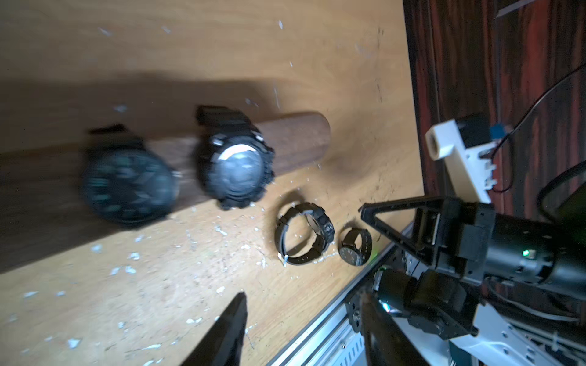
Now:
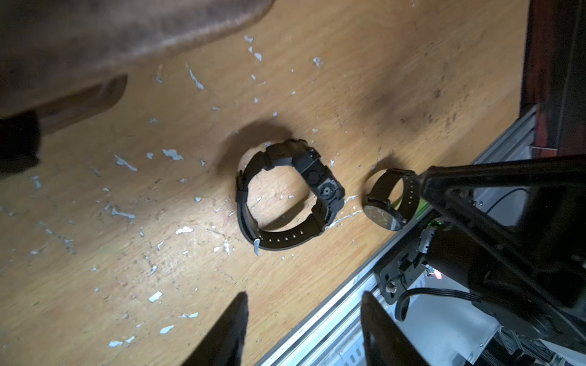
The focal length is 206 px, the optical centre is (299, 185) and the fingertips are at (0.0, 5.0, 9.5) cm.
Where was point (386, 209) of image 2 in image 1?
[354, 249]
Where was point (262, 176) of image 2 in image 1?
[294, 218]
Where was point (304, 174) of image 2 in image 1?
[317, 219]
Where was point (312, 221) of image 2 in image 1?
[313, 250]
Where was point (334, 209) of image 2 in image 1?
[328, 240]
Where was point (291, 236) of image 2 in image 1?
[301, 259]
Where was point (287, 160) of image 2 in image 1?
[310, 211]
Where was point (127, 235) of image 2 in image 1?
[219, 244]
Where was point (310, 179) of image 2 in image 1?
[321, 221]
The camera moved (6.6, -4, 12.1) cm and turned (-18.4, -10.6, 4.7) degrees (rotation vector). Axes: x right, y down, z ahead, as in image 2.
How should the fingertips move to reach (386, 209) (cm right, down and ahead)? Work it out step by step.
Same point in image 1: (354, 249)
Lens distortion: small, but non-square pixels can throw off triangulation
Depth by eye: about 19.1 cm
Right of the camera = (x - centre x) * depth / focal length = (386 - 299) * 19.1 / 206 = 8.1 cm
Down from the camera = (y - centre y) * depth / focal length = (209 - 185) * 19.1 / 206 = 2.2 cm
Offset = (right, down, depth) - fingertips = (8.1, 2.2, 19.1) - (0.0, 5.0, 9.5) = (8.1, -2.8, 9.6) cm
If I closed now, would that point be between the fingertips? no
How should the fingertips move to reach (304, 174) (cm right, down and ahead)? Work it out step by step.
Same point in image 1: (317, 219)
Lens distortion: small
Without the rotation = (317, 219) rotated by (18.4, 10.6, -4.7) degrees = (357, 149)
Disparity in x = 357 - 304 = 53 px
Pixels from centre = 357 - 299 = 58 px
Depth = (focal length * move right - pixels from centre * move ahead) / disparity = (206 * 6.6 - 58 * 12.1) / 53 = (1359.6 - 701.8) / 53 = 657.8 / 53 = 12.4 cm
Right of the camera = (x - centre x) * depth / focal length = (304 - 299) * 12.4 / 206 = 0.3 cm
Down from the camera = (y - centre y) * depth / focal length = (174 - 185) * 12.4 / 206 = -0.7 cm
Offset = (right, down, depth) - fingertips = (0.3, -0.7, 12.4) - (0.0, 5.0, 9.5) = (0.3, -5.7, 2.9) cm
If I closed now, would that point be between the fingertips? no
